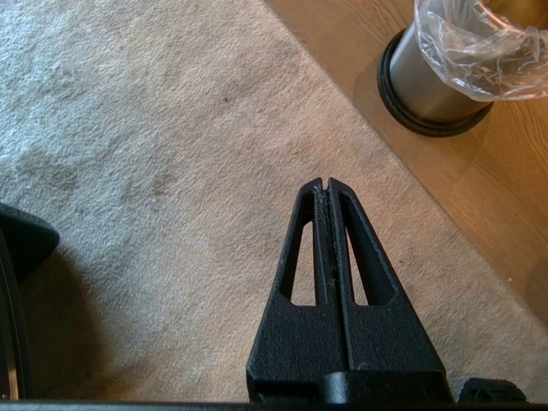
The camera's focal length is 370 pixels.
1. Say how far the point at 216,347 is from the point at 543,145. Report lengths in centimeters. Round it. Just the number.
72
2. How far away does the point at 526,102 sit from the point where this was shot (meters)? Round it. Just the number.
0.70
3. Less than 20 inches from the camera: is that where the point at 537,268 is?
No
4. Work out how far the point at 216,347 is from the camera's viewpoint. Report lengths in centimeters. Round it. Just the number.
65
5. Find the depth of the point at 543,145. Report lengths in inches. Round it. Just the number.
27
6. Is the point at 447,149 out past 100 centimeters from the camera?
No
